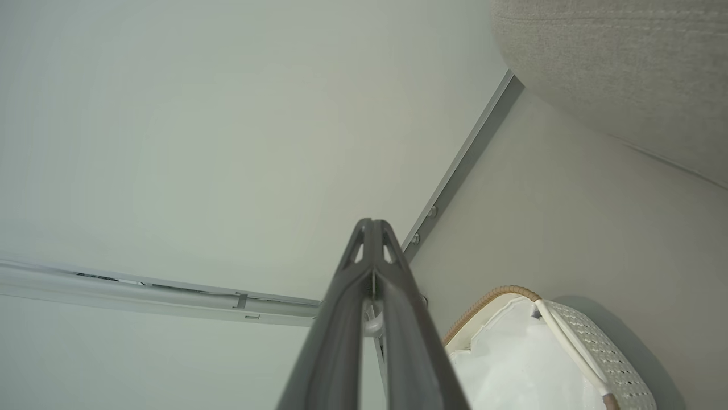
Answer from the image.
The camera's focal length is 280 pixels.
Q: Measure how far the spot at (x=181, y=110) and the spot at (x=619, y=96) are from each other. [inches] Answer in JSON.
A: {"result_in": 26.1}
Q: Guess how far the spot at (x=181, y=110) is from the lens. [inches] Answer in JSON.
A: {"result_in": 21.5}
Q: please estimate depth for the spot at (x=619, y=96)
[inches] Answer in JSON.
A: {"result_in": 8.0}
Q: Give me the depth of the spot at (x=483, y=98). [inches] Answer in JSON.
A: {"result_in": 25.1}
Q: distance from camera to the spot at (x=549, y=302)? [inches] Answer in JSON.
A: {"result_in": 14.4}
Q: depth of the spot at (x=232, y=311)
[inches] Answer in JSON.
A: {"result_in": 29.6}
Q: Let me know the depth of the spot at (x=257, y=131). [inches] Answer in JSON.
A: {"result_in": 23.7}
Q: please estimate depth for the spot at (x=516, y=106)
[inches] Answer in JSON.
A: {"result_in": 26.3}
